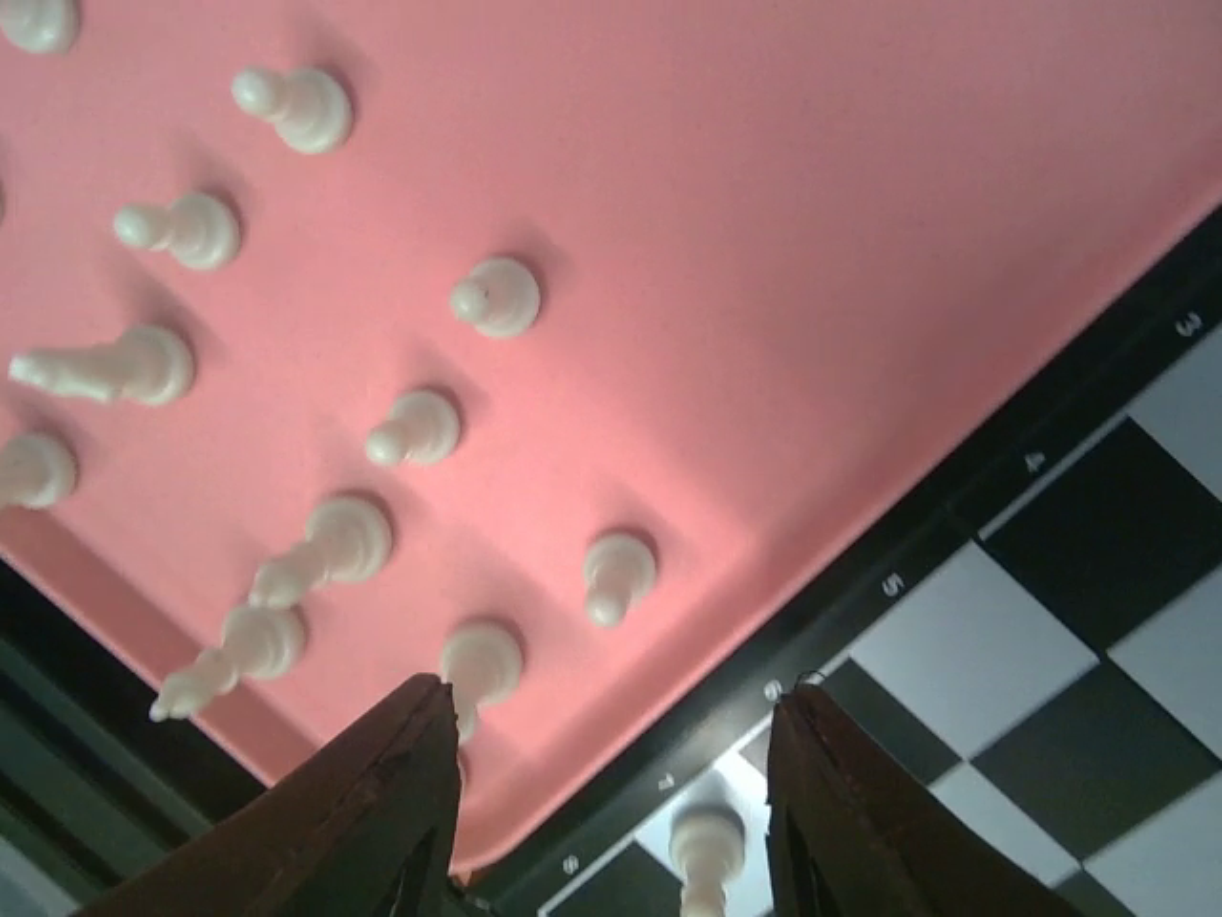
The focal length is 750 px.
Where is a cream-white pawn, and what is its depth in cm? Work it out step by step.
Location: (260, 639)
Edge pixels: (162, 684), (302, 622)
Apparent size = √((302 - 162)² + (684 - 622)²) = 153 px
Actual size ≈ 3.2 cm
Depth = focal length × actual size / apparent size = 750 × 3.2 / 153 = 15.7 cm
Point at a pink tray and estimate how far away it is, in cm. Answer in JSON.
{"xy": [812, 224], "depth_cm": 14.0}
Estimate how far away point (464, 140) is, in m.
0.147
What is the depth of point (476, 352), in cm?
15.6
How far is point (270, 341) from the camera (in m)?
0.163
